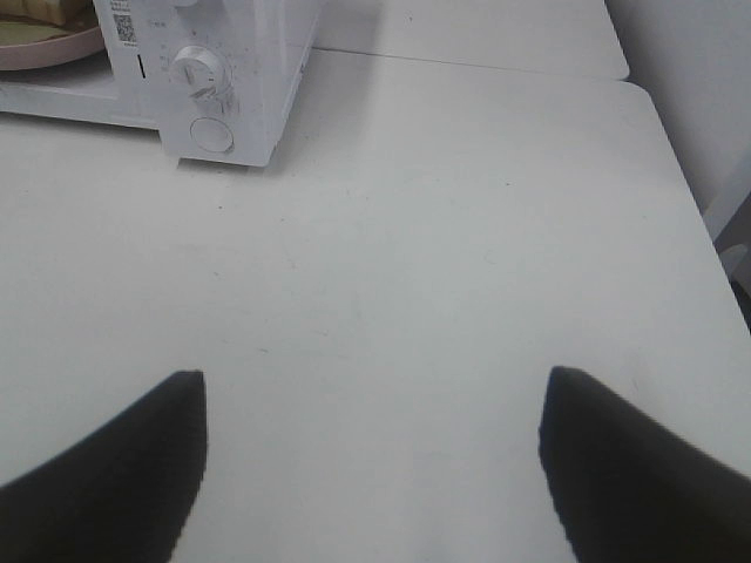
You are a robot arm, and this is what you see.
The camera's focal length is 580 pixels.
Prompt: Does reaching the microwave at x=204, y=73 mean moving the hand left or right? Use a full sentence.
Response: Relative to my fingers, the microwave at x=204, y=73 is on my left.

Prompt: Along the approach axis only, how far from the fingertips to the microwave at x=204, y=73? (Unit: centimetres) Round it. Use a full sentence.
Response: The gripper's remaining advance to be level with the microwave at x=204, y=73 is 36 centimetres.

